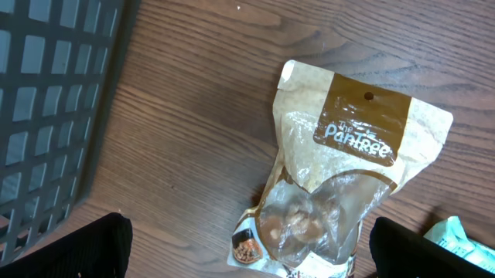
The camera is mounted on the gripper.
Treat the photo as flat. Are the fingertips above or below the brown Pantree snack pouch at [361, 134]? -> below
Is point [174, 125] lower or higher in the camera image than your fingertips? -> higher
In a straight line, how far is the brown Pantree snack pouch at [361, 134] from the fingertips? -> 15.6 centimeters
